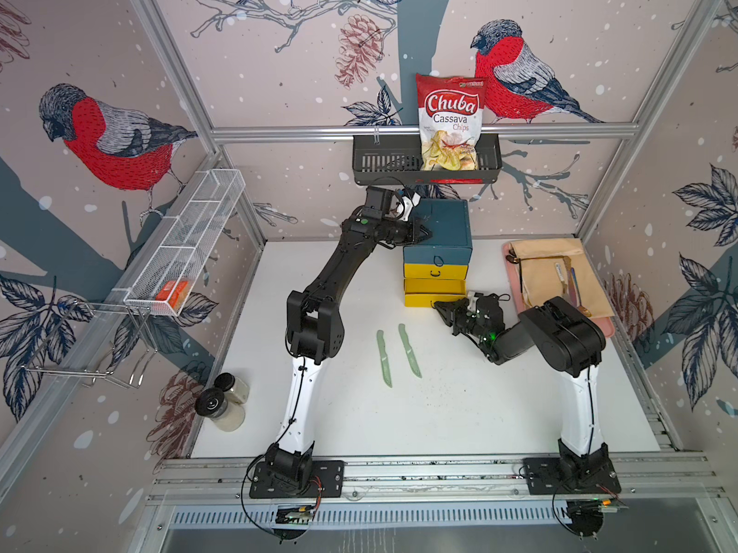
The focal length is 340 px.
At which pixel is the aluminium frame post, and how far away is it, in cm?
(195, 108), 87.4 cm
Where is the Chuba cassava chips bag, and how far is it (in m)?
(451, 109), 0.835 m
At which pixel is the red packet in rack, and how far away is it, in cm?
(174, 291), 65.2 cm
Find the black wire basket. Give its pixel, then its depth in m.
(378, 159), 0.958 m
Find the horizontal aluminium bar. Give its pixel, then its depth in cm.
(562, 132), 94.6 cm
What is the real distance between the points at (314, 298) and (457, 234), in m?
0.474
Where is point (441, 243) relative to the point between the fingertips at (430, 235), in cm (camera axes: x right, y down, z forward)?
2.7, 2.2, -2.0
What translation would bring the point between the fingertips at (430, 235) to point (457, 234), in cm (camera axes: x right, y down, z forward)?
7.6, -0.4, 0.3
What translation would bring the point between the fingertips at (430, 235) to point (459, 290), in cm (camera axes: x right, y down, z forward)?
10.3, 16.1, 14.3
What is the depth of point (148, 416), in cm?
73.7
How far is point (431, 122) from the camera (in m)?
0.848
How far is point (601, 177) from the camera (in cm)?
109.3
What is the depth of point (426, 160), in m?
0.897
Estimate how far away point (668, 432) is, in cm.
84.3
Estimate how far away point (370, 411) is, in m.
0.845
